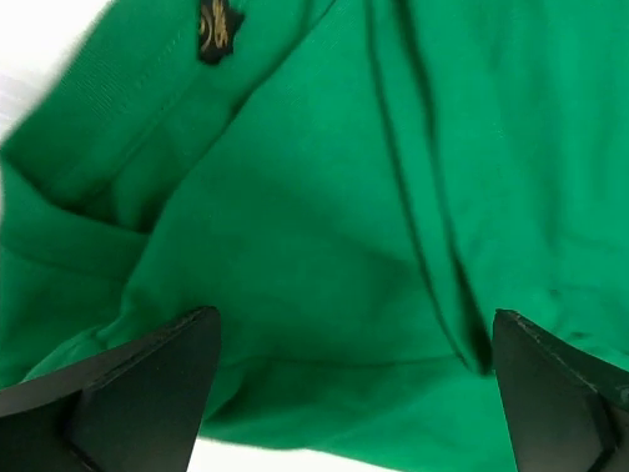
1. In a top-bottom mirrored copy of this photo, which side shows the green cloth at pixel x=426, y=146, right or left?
right
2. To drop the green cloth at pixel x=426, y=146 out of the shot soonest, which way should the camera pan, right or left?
left
